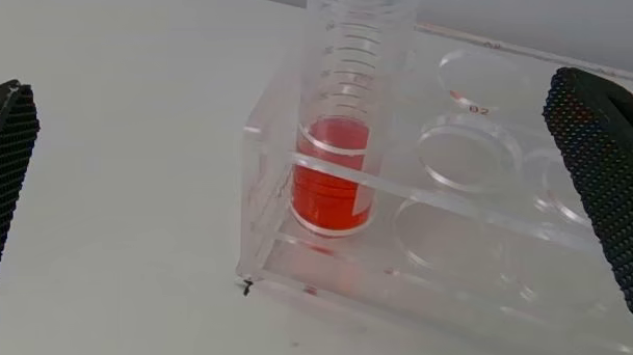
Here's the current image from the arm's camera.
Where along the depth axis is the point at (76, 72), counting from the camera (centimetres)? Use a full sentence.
From where the picture was taken, the point at (76, 72) is about 31.7 cm away.
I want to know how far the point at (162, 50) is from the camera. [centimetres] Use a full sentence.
The point at (162, 50) is at a depth of 33.4 cm.
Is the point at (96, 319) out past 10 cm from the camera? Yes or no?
Yes.
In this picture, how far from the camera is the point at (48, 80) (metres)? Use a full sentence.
The point at (48, 80) appears at a camera distance of 0.312 m.
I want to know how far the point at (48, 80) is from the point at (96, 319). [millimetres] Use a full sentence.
Measured point to point, the point at (48, 80) and the point at (96, 319) are 137 mm apart.
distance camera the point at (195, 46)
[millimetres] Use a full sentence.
The point at (195, 46) appears at a camera distance of 339 mm.
